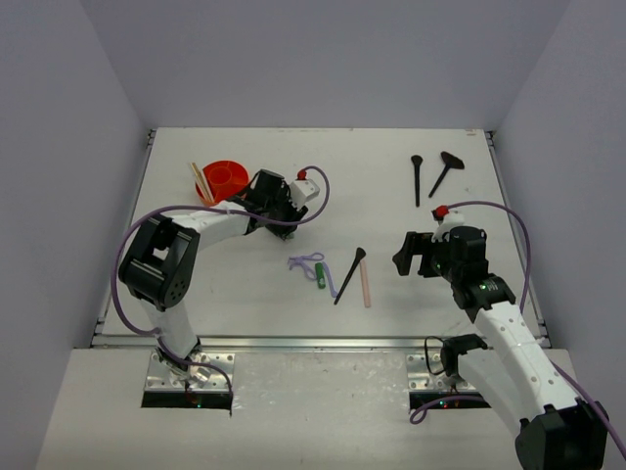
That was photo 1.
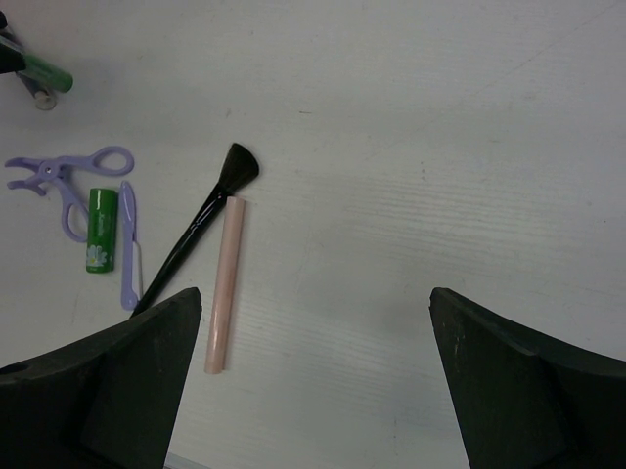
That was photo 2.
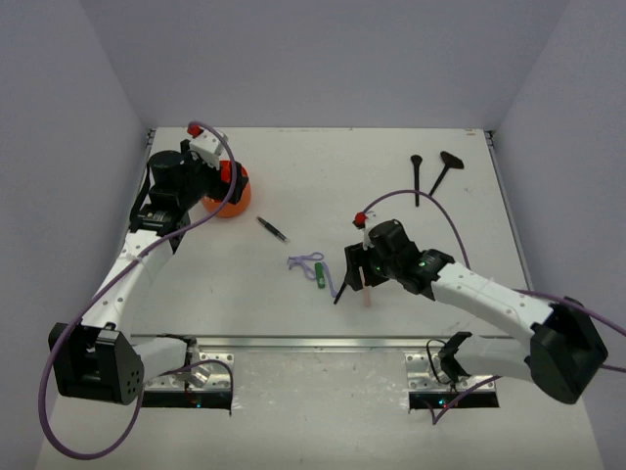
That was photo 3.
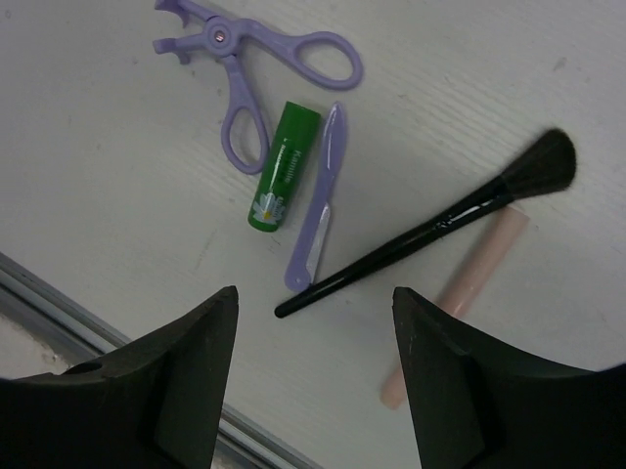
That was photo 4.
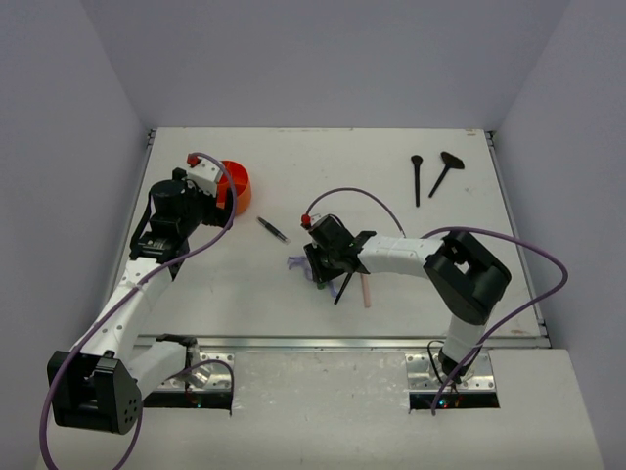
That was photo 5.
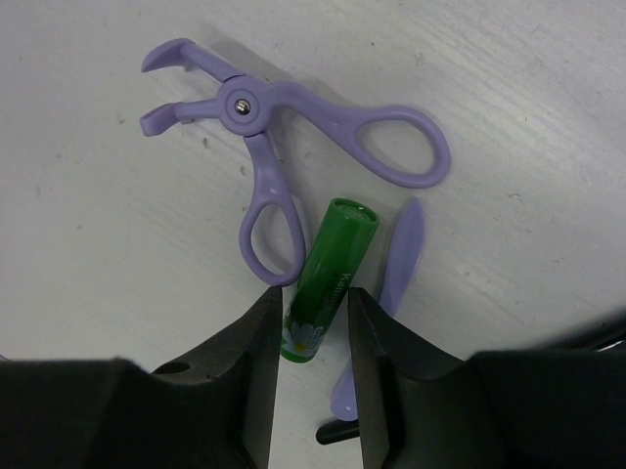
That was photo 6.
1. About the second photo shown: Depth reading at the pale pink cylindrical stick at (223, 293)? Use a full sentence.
From where the picture was taken, the pale pink cylindrical stick at (223, 293) is about 0.277 m away.
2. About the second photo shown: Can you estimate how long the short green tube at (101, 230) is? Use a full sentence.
From one end to the other, the short green tube at (101, 230) is roughly 0.067 m.
